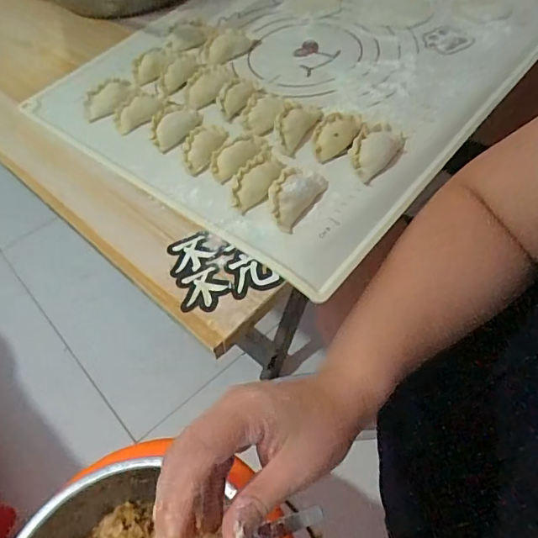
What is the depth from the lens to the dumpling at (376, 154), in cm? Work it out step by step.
Edge pixels: (389, 126), (358, 176)
Real size parallel to the image plane: about 4.9 cm
Size in pixels = sqrt((389 - 358)^2 + (176 - 126)^2) = 59 px
Focal length: about 480 px
Depth = focal length * real size / size in pixels = 480 * 4.9 / 59 = 39.9 cm
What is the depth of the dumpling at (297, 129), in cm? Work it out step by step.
Edge pixels: (318, 108), (284, 154)
Real size parallel to the image plane: about 5.0 cm
Size in pixels = sqrt((318 - 284)^2 + (154 - 108)^2) = 57 px
Depth = focal length * real size / size in pixels = 480 * 5.0 / 57 = 42.1 cm
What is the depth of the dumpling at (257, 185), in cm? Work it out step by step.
Edge pixels: (233, 204), (280, 161)
Real size parallel to the image plane: about 5.2 cm
Size in pixels = sqrt((280 - 233)^2 + (204 - 161)^2) = 64 px
Depth = focal length * real size / size in pixels = 480 * 5.2 / 64 = 39.0 cm
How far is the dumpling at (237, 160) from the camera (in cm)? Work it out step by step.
Edge pixels: (213, 176), (258, 136)
Real size parallel to the image plane: about 5.1 cm
Size in pixels = sqrt((258 - 213)^2 + (176 - 136)^2) = 60 px
Depth = focal length * real size / size in pixels = 480 * 5.1 / 60 = 40.8 cm
